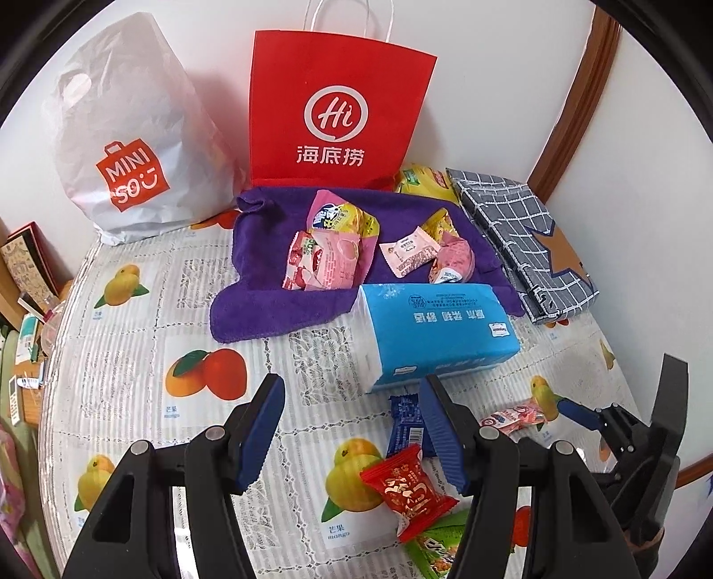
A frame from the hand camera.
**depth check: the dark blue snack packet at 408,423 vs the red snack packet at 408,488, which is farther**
the dark blue snack packet

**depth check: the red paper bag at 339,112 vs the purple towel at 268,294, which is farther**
the red paper bag

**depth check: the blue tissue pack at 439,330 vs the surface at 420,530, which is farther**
the blue tissue pack at 439,330

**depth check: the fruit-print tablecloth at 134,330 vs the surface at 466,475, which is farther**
the fruit-print tablecloth at 134,330

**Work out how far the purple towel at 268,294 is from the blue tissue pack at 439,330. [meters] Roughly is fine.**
0.16 meters

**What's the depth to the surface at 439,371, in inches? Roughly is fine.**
9 inches

